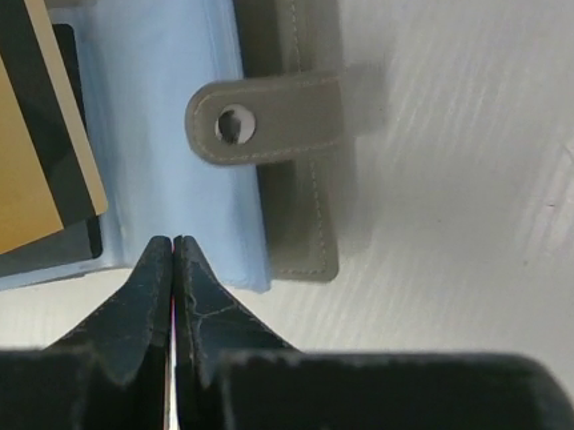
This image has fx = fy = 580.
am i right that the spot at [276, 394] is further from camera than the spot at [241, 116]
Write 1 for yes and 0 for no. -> 0
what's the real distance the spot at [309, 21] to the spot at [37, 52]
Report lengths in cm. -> 8.6 centimeters
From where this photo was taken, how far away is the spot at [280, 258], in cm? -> 19.6 centimeters
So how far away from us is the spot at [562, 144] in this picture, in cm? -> 16.6 centimeters
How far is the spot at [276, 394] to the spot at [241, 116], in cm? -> 12.0 centimeters
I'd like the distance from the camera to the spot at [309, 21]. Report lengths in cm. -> 17.4 centimeters
